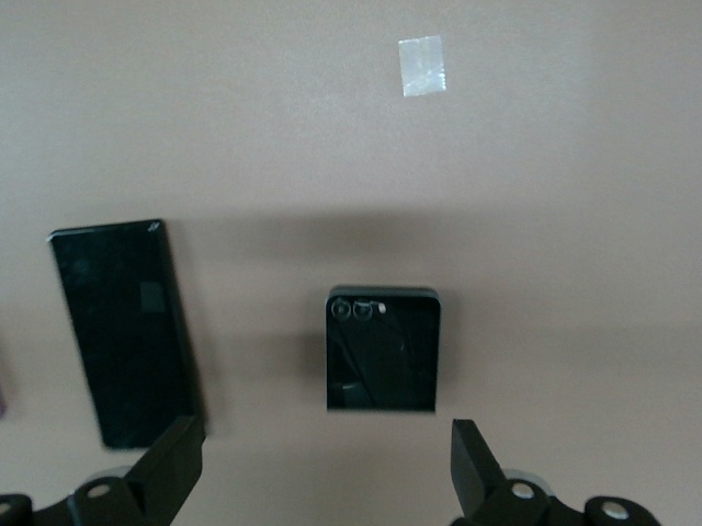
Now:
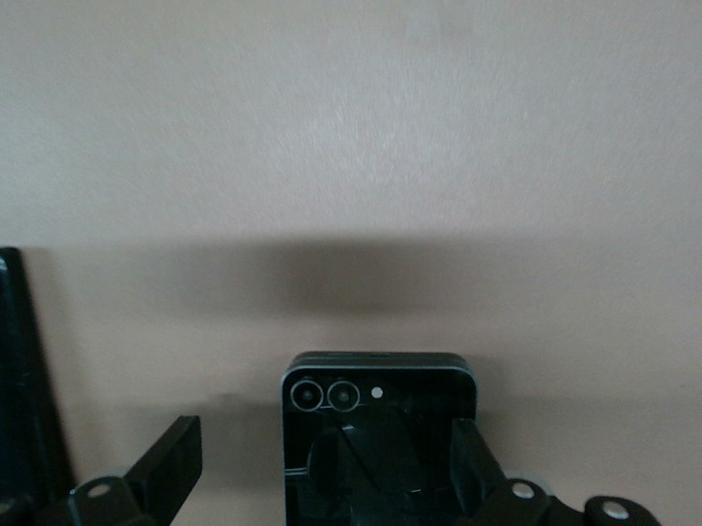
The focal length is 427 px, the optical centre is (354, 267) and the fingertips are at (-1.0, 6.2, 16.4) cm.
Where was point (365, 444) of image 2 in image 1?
[376, 337]
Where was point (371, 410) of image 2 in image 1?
[379, 319]
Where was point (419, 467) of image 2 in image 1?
[407, 353]
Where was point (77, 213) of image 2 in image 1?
[198, 198]
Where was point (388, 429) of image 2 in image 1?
[390, 328]
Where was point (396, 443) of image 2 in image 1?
[395, 337]
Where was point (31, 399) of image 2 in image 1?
[174, 315]
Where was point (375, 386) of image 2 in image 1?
[381, 305]
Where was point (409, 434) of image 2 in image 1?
[403, 332]
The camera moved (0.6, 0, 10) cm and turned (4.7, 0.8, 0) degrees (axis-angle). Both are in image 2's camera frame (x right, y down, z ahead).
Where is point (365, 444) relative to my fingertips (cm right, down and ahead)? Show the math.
Same point in image 1: (376, 337)
Lens distortion: small
Without the rotation = (376, 337) rotated by (-4.7, -0.8, 0) degrees = (370, 373)
Shift in y = 373 − 444 = -71 px
Pixels from centre = 373 − 267 = 106 px
Depth = (focal length × move down − pixels from centre × move ahead) / shift = (427 × 0 − 106 × 10) / (-71) = (0 − 1060) / (-71) = -1060 / (-71) = 14.9 cm
Right of the camera = (x − centre x) × depth / focal length = (365 − 354) × 14.9 / 427 = 0.4 cm
Down from the camera = (y − centre y) × depth / focal length = (444 − 267) × 14.9 / 427 = 6.2 cm
From the fingertips = (right, down, depth) − fingertips = (0.4, 6.2, 14.9) − (-1.0, 6.2, 16.4) = (1.4, 0.0, -1.5) cm
If I closed now, would that point be between the fingertips? yes
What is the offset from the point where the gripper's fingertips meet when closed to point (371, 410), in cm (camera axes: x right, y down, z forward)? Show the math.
Same point in image 1: (379, 319)
Lens distortion: small
Without the rotation = (379, 319) rotated by (-4.7, -0.8, 0) degrees = (373, 355)
Shift in y = 355 − 410 = -55 px
Pixels from centre = 355 − 267 = 88 px
Depth = (focal length × move down − pixels from centre × move ahead) / shift = (427 × 0 − 88 × 10) / (-55) = (0 − 880) / (-55) = -880 / (-55) = 16.0 cm
Right of the camera = (x − centre x) × depth / focal length = (371 − 354) × 16.0 / 427 = 0.6 cm
Down from the camera = (y − centre y) × depth / focal length = (410 − 267) × 16.0 / 427 = 5.4 cm
From the fingertips = (right, down, depth) − fingertips = (0.6, 5.4, 16.0) − (-1.0, 6.2, 16.4) = (1.6, -0.8, -0.4) cm
If I closed now, would that point be between the fingertips? yes
